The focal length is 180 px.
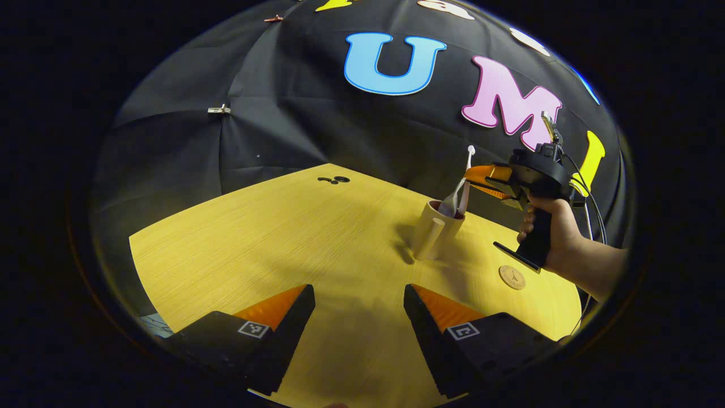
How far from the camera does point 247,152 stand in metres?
0.61

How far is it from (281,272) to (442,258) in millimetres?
286

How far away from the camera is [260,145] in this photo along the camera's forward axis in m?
0.62

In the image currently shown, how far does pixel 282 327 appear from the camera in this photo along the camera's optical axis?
0.245 feet

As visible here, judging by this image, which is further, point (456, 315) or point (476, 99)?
point (476, 99)

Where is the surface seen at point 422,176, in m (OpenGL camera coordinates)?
(0.207, 0.131, -0.592)

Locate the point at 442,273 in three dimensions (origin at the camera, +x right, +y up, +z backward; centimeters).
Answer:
(14.1, -12.6, -27.9)

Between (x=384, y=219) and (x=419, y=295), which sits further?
(x=384, y=219)

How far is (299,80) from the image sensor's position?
1.655ft

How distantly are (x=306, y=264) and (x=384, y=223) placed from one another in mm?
206

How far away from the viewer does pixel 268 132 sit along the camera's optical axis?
609 millimetres

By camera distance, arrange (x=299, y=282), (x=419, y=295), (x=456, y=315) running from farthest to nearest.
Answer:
(x=299, y=282) > (x=419, y=295) > (x=456, y=315)

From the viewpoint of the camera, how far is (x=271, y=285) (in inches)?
7.48

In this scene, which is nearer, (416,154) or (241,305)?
(241,305)

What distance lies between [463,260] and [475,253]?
62mm

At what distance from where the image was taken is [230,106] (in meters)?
0.47

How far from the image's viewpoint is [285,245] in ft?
0.87

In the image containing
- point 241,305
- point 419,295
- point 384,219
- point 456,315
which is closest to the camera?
point 456,315

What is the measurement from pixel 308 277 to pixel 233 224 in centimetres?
18.6

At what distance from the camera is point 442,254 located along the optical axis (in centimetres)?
33.1

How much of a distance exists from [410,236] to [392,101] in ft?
1.48

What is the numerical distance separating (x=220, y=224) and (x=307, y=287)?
25.1 centimetres

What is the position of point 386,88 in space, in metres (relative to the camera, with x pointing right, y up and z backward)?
(0.073, 0.420, -0.435)
